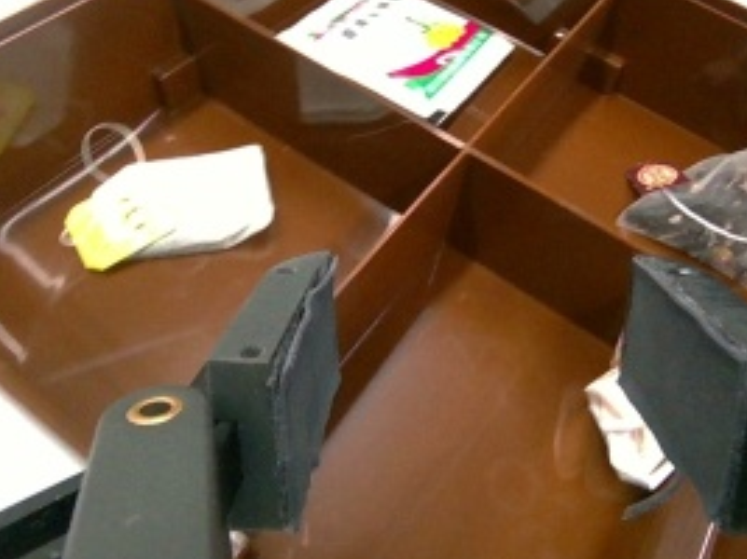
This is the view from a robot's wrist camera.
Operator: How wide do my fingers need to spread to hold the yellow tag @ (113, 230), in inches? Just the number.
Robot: 1.0
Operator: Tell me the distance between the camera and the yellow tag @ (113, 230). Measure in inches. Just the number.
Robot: 7.7
